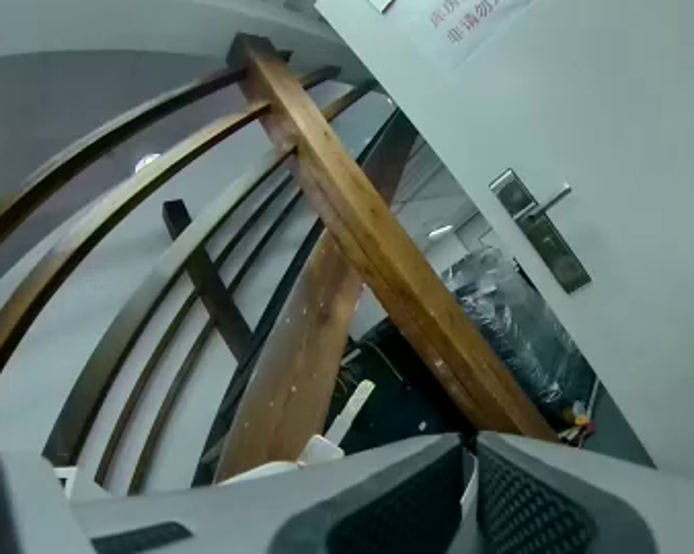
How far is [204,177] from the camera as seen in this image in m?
2.556

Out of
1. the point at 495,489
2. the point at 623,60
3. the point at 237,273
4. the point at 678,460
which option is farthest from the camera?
the point at 237,273

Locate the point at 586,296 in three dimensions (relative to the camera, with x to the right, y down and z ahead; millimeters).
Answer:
(572, 46, 599)

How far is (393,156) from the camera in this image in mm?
1637

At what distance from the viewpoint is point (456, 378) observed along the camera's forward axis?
0.912m

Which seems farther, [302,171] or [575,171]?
[302,171]

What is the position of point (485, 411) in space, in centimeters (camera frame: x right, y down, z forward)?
(42.0, 44.2, 87.6)

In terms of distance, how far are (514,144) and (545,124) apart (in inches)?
3.48

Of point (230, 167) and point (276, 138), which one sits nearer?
point (276, 138)

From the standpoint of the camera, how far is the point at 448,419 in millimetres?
1433

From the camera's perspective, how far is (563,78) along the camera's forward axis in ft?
1.660

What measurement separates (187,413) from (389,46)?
2.046 m

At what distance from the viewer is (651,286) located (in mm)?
476

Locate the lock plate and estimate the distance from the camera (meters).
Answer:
(543,232), 0.636 meters

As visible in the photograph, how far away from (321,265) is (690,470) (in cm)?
137.2

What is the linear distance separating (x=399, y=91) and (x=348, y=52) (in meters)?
1.073

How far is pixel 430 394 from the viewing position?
4.710 feet

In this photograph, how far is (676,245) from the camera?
416 millimetres
